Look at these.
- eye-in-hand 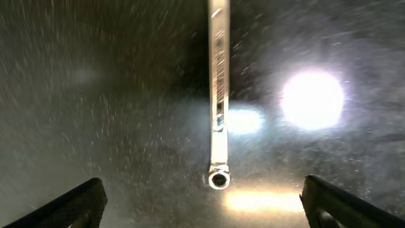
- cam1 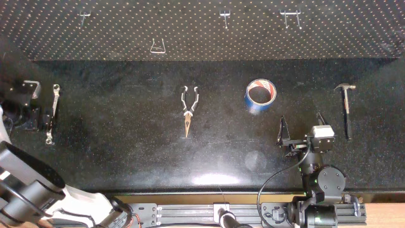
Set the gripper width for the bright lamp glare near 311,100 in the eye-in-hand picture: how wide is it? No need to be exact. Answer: 44 mm
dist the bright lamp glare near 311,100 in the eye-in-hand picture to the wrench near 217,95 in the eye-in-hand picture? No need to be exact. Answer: 67 mm
